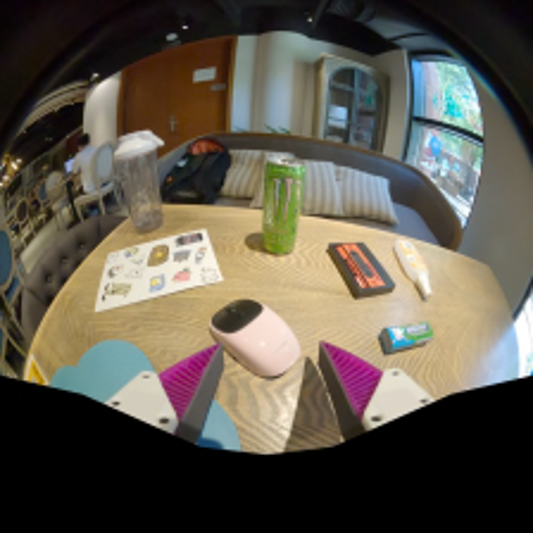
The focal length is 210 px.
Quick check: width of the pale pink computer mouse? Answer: 5.9 centimetres
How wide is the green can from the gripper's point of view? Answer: The green can: about 5.2 centimetres.
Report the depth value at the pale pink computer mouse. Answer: Roughly 19.2 centimetres from the viewpoint.
